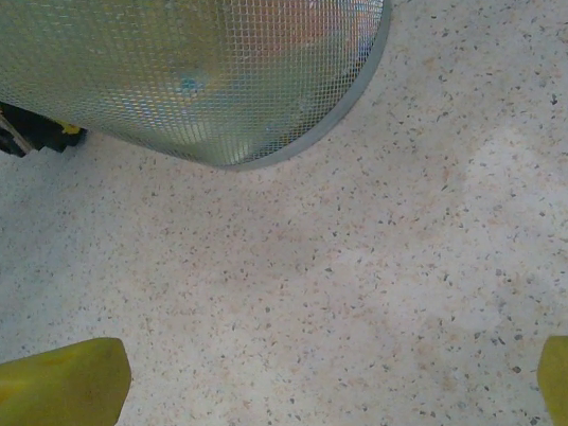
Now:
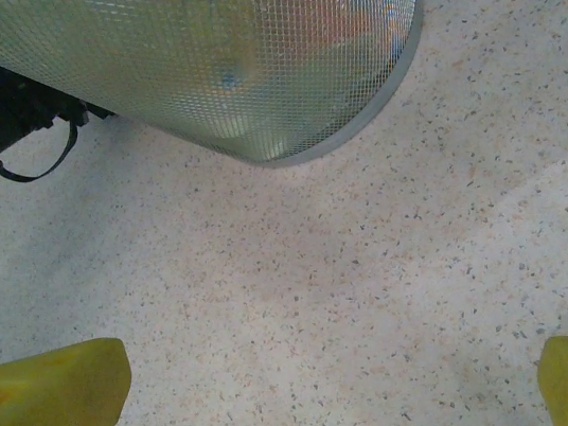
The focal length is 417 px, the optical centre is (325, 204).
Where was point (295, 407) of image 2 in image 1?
[271, 423]
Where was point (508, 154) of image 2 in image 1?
[482, 157]
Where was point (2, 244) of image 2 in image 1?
out of view
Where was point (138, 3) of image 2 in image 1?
[80, 3]
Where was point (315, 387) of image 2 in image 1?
[291, 401]
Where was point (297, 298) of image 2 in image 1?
[268, 309]
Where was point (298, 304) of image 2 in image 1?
[270, 315]
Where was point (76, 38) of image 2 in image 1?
[5, 42]
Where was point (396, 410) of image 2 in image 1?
[377, 422]
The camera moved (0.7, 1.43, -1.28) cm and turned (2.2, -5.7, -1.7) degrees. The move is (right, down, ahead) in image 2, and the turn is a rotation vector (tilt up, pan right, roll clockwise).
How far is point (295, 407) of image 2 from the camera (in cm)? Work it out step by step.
Same point in image 1: (271, 423)
Lens distortion: small
Without the rotation = (271, 423) rotated by (-2.2, 5.7, 1.7) degrees = (305, 441)
Disparity in y = 441 − 407 = 34 px
Pixels from centre = 441 − 204 = 237 px
Depth = (focal length × move down − pixels from centre × move ahead) ÷ disparity = (417 × 1.43 − 237 × (-1.28)) ÷ 34 = (596.31 − (-303.36)) ÷ 34 = 899.67 ÷ 34 = 26.5 cm
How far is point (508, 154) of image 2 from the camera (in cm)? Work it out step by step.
Same point in image 1: (482, 157)
Lens distortion: small
Without the rotation = (482, 157) rotated by (-2.2, 5.7, 1.7) degrees = (532, 177)
Disparity in x = 532 − 508 = 24 px
Pixels from centre = 532 − 325 = 207 px
Depth = (focal length × move right − pixels from centre × move ahead) ÷ disparity = (417 × 0.7 − 207 × (-1.28)) ÷ 24 = (291.9 − (-264.96)) ÷ 24 = 556.86 ÷ 24 = 23.2 cm
